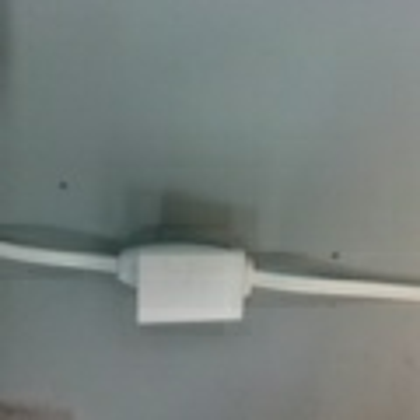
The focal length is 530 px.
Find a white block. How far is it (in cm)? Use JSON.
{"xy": [176, 285], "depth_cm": 21.3}
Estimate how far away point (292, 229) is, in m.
0.23
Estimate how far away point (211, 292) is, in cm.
21.4
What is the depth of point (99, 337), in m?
0.25
